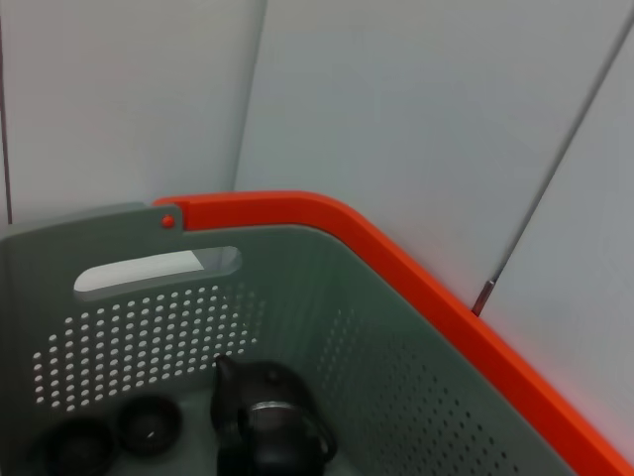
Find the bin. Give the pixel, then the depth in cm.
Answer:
(396,268), 39.4 cm

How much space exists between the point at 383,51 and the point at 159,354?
0.277 meters

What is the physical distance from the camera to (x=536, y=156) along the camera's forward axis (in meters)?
0.340

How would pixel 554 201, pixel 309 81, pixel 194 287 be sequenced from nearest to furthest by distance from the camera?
pixel 554 201 < pixel 194 287 < pixel 309 81

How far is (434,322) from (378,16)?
0.751 feet

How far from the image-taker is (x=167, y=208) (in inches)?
14.66

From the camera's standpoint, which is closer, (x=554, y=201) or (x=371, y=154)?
(x=554, y=201)

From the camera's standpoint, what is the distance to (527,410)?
333 mm

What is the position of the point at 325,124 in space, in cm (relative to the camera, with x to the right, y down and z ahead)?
(0.2, -10.2, 52.4)

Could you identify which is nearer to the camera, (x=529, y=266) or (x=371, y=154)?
(x=529, y=266)

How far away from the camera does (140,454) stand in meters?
0.436

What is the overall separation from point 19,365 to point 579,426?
32.2cm

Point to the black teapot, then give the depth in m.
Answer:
[267, 421], 0.433 m

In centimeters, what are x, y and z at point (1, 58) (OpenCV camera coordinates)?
(-27.5, -15.7, 51.8)

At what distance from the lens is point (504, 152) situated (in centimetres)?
35.7

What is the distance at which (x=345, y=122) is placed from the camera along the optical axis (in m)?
0.497

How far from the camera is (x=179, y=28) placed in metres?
0.579

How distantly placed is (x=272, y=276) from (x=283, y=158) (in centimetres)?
18.2

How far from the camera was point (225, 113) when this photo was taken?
662 millimetres
